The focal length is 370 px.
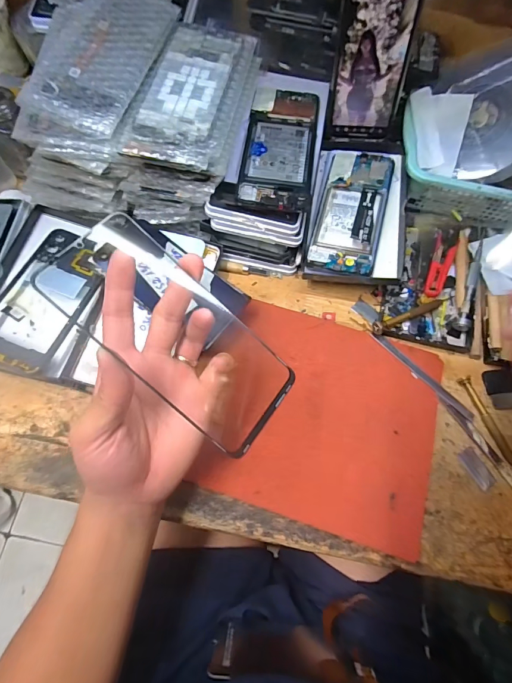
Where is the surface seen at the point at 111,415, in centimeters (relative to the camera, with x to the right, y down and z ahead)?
(-8.7, 4.5, 22.6)

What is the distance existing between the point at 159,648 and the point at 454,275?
50.6 cm

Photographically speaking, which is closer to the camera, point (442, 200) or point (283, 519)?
point (283, 519)

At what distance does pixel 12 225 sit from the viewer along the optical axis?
41.8 cm

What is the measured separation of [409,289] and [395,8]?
10.51 inches

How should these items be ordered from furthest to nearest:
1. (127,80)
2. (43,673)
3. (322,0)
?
(322,0), (127,80), (43,673)

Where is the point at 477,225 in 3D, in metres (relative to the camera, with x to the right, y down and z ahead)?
(0.262, -0.137, 0.440)

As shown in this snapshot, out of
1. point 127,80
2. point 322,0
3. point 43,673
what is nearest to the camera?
point 43,673

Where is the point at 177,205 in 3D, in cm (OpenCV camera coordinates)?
(-8.2, -14.2, 39.1)

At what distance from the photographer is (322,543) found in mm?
333

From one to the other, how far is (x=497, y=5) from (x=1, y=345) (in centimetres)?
61.6

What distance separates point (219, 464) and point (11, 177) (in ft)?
1.41

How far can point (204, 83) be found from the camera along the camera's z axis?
1.171 feet

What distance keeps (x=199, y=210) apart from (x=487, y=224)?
1.083 feet

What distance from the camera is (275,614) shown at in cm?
41.4

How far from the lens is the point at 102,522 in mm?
267

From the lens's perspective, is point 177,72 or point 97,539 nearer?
point 97,539

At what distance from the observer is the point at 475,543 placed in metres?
0.33

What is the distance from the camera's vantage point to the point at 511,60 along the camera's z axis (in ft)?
1.20

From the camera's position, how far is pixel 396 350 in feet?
1.31

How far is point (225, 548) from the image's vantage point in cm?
43.7

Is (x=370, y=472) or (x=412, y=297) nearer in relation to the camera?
(x=370, y=472)

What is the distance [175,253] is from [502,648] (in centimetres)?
85.4
